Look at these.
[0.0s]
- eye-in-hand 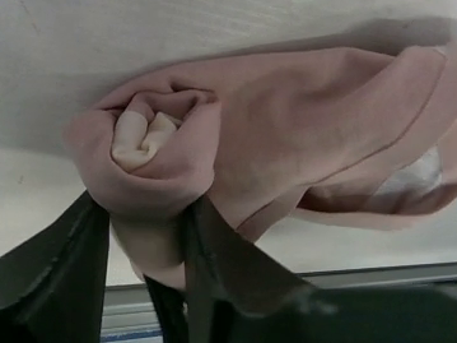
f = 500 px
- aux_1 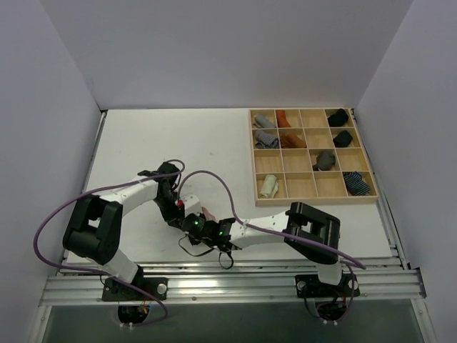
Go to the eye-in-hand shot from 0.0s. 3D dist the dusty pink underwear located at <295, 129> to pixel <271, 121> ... 0.3 in
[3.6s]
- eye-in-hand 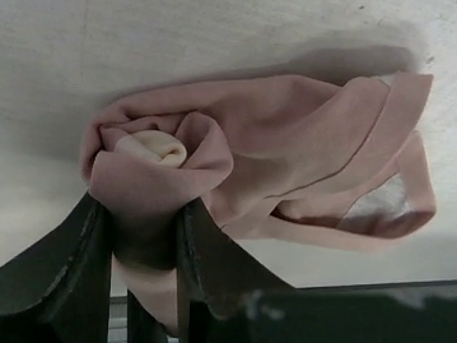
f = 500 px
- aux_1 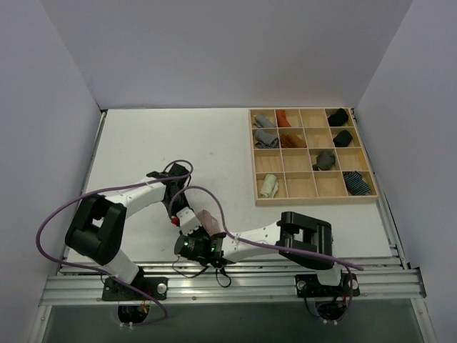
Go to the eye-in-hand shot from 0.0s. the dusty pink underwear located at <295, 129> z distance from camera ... 5.7 in
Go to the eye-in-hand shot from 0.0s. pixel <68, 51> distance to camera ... 4.3 in
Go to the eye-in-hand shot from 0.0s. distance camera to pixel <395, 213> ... 7.6 in
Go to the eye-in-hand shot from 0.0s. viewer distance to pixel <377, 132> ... 5.7 in
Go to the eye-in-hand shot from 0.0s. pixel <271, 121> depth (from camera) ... 5.7 in
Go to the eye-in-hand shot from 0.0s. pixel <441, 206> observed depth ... 7.4 in
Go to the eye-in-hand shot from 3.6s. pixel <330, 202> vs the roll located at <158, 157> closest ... the roll located at <158, 157>
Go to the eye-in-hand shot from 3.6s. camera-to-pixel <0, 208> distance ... 6.1 in
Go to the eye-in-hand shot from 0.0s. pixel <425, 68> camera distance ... 5.3 in
